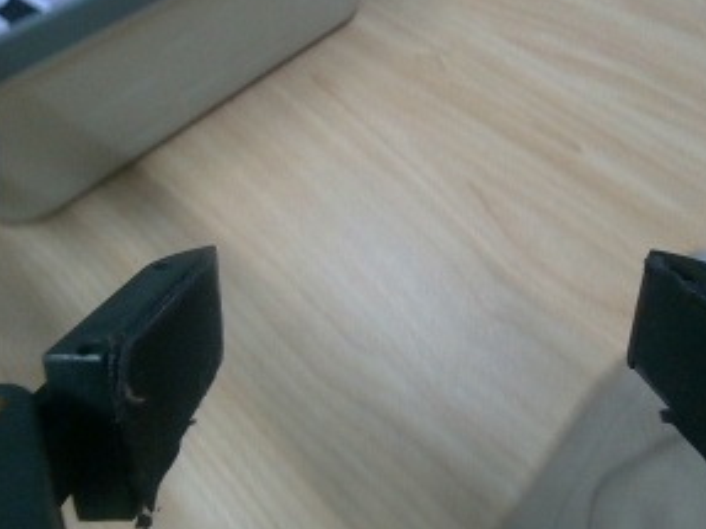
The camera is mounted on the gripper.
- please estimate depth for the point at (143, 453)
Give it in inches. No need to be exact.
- around 3 in
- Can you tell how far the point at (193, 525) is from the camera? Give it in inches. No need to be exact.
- around 7 in
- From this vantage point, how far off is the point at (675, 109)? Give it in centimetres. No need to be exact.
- around 28 cm
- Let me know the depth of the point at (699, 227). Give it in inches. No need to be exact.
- around 9 in
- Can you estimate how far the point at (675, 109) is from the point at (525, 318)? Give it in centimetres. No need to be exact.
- around 16 cm
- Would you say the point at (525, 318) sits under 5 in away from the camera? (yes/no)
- no
